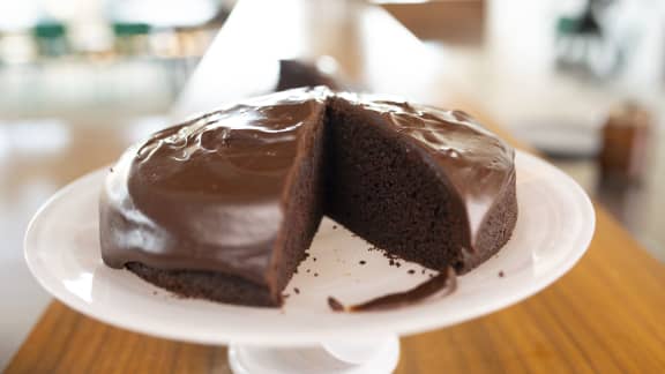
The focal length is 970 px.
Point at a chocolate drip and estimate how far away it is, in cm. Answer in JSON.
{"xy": [403, 297], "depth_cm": 47.3}
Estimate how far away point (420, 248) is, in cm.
57.2
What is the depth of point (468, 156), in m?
0.544
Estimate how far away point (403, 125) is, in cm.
57.7
